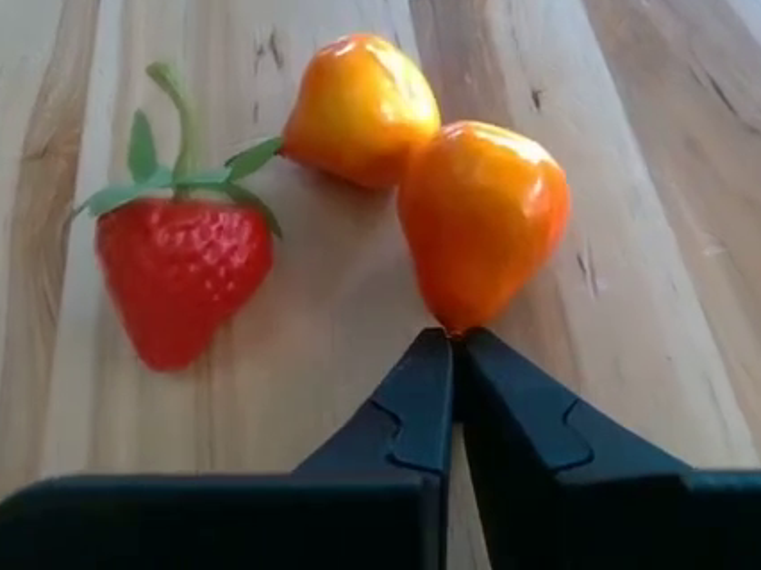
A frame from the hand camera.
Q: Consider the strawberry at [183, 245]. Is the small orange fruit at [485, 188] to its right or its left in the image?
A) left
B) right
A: B
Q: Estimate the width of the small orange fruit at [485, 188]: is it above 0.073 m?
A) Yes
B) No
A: B
